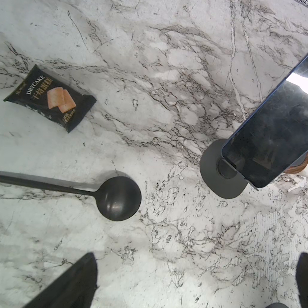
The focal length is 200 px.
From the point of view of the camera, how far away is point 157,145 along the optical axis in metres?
0.281

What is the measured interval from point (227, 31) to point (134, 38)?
6.57 inches

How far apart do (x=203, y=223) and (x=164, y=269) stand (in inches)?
2.79

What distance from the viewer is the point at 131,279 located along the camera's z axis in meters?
0.248

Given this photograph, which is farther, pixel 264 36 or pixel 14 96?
pixel 264 36

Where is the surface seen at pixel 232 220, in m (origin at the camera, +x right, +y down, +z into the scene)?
(0.114, 0.089, 0.274)

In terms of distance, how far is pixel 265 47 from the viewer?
1.128ft

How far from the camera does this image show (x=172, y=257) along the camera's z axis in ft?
0.843

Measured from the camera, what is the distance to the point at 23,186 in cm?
25.0

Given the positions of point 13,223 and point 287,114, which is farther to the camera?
point 13,223

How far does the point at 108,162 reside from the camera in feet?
0.883

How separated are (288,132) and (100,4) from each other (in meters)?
0.310

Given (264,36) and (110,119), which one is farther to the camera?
(264,36)

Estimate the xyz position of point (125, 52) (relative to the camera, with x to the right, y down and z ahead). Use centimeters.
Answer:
(-3.8, -13.8, 30.2)

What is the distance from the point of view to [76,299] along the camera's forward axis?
0.291 ft

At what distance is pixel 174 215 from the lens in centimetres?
26.7

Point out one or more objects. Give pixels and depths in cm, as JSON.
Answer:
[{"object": "snack packet", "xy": [50, 101], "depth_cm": 25.5}, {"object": "black spoon", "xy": [116, 198], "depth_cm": 24.5}]

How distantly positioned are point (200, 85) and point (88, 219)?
0.234m
